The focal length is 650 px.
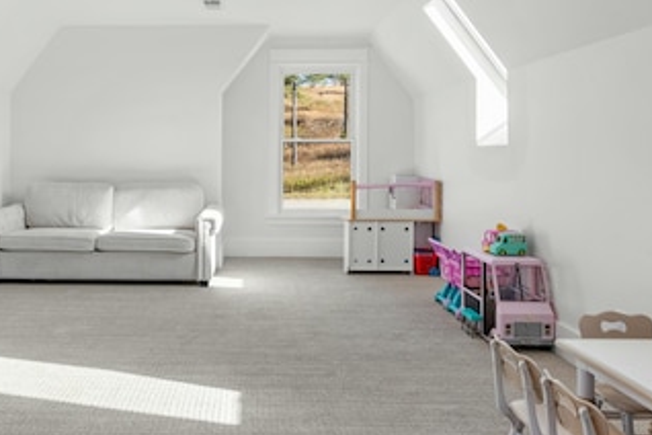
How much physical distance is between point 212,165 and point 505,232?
3.32 meters

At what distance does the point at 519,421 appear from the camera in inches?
102

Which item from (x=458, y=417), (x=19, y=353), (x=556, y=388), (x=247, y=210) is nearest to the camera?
(x=556, y=388)

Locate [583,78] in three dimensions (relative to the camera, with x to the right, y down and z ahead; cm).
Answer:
(150, -84, 405)

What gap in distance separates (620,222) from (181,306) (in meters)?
3.13

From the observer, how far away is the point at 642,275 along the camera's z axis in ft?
11.7

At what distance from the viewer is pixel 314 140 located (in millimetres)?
7662

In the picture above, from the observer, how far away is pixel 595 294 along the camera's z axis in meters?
4.05

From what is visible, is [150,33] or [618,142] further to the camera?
[150,33]

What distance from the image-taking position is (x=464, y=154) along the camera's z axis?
6239 mm

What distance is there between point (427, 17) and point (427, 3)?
0.94 feet

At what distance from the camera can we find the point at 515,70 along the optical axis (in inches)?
198

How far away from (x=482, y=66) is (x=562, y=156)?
177cm

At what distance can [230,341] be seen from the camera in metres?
4.30

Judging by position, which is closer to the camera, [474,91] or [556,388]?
[556,388]

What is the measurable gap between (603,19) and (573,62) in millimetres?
514

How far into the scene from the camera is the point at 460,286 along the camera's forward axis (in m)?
5.00

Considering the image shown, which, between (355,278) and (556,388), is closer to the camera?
(556,388)

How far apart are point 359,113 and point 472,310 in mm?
3441

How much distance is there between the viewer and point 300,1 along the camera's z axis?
5550 millimetres

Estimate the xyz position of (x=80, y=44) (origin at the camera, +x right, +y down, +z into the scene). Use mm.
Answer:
(-2559, -1805, 6347)

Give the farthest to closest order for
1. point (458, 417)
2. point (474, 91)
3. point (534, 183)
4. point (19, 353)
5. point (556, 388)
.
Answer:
point (474, 91) > point (534, 183) > point (19, 353) > point (458, 417) > point (556, 388)

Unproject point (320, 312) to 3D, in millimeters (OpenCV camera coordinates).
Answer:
(-66, 712, 5140)
